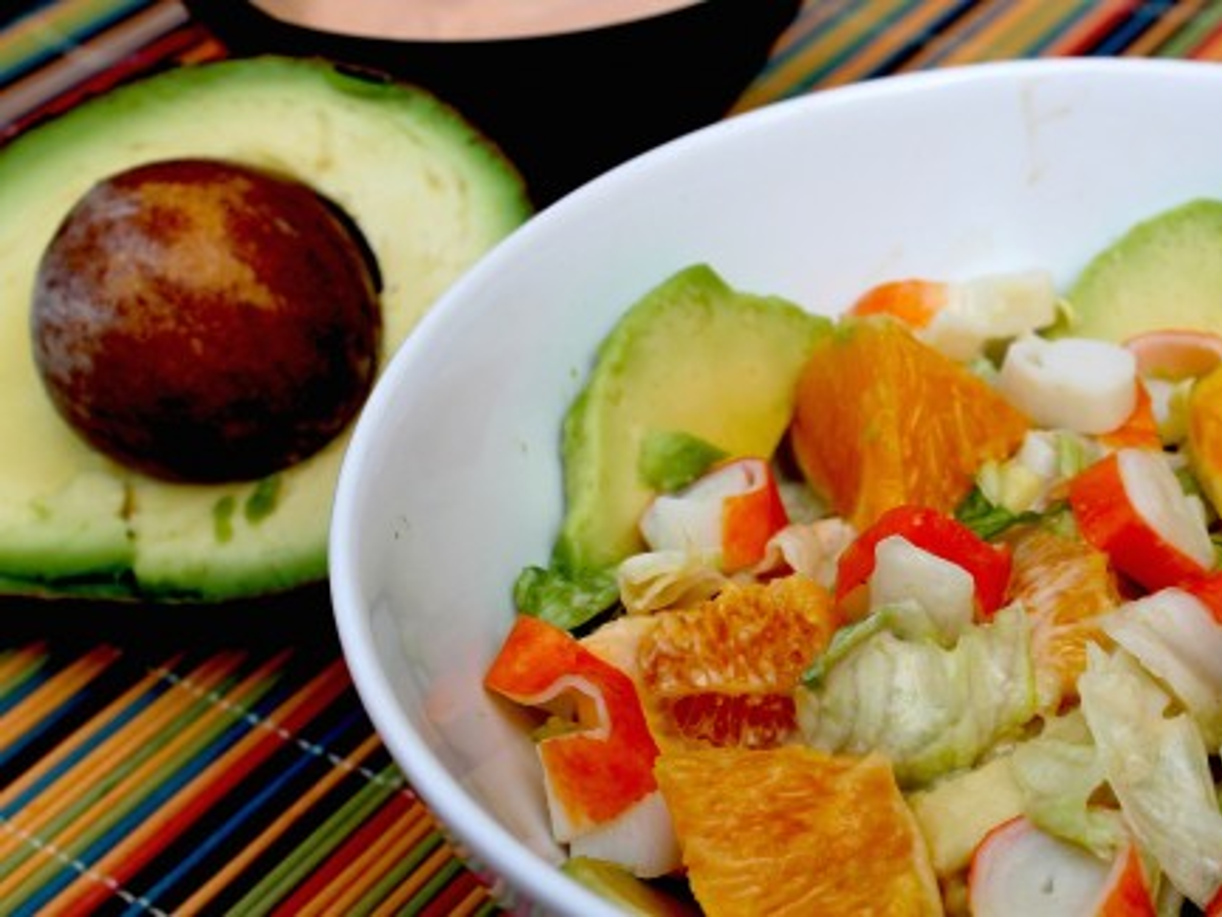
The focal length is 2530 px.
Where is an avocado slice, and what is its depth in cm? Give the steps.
Position in the image: (656, 407)
Edge pixels: (523, 610), (757, 297)
Size in the image = sqrt((757 - 523)**2 + (610 - 297)**2) = 391 px
Actual size ~ 4.6 cm
Depth = focal length * actual size / size in the image = 2530 * 4.6 / 391 = 29.8 cm
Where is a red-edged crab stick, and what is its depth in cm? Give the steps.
Position in the image: (588, 746)
Edge pixels: (523, 616), (653, 876)
Size in the image = sqrt((653 - 523)**2 + (876 - 616)**2) = 291 px
Actual size ~ 3.0 cm
Depth = focal length * actual size / size in the image = 2530 * 3.0 / 291 = 26.1 cm
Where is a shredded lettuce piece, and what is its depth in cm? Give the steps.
Position in the image: (1161, 774)
Edge pixels: (1093, 644), (1217, 887)
Size in the image = sqrt((1217 - 1093)**2 + (887 - 644)**2) = 273 px
Actual size ~ 2.8 cm
Depth = focal length * actual size / size in the image = 2530 * 2.8 / 273 = 25.9 cm
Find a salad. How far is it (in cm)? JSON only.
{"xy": [1054, 633], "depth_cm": 27.3}
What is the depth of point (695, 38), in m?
0.396
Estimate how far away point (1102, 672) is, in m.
0.266
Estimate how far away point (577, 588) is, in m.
0.284
